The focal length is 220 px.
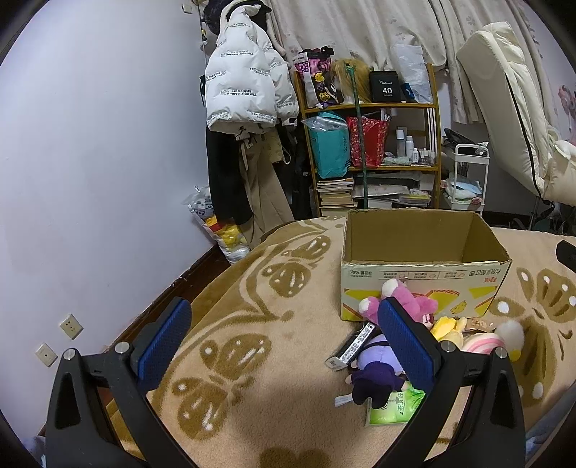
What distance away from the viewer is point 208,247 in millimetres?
1291

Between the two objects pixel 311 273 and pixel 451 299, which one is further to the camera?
pixel 311 273

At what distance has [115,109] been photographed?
66.7 cm

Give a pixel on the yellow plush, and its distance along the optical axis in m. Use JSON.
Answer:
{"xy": [446, 328], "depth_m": 0.165}

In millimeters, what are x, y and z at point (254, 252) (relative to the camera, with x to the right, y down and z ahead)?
(-76, 45, 563)

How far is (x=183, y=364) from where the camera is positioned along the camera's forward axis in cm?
27.9

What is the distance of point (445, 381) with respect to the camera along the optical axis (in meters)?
0.04

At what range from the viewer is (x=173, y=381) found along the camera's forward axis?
250 millimetres

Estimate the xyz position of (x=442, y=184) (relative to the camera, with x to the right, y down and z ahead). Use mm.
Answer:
(797, -253, 894)

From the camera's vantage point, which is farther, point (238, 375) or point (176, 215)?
point (176, 215)

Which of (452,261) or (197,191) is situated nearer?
(452,261)

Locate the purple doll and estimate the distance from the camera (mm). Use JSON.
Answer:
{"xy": [374, 374], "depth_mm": 173}

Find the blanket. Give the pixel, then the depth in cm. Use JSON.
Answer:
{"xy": [252, 360], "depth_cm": 27.9}

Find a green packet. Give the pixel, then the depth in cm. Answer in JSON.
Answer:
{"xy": [396, 405], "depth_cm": 15.7}

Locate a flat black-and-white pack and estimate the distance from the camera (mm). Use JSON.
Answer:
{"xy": [355, 346], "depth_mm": 223}

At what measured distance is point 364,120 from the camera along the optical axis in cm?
90.7

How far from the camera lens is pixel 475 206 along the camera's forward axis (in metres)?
0.75

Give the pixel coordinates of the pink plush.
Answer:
(407,304)

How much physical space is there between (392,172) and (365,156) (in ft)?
0.58

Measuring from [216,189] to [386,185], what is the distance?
0.88 meters

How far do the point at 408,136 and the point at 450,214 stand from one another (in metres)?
0.92

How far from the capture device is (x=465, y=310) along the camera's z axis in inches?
8.91

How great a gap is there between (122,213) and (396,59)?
1484 mm
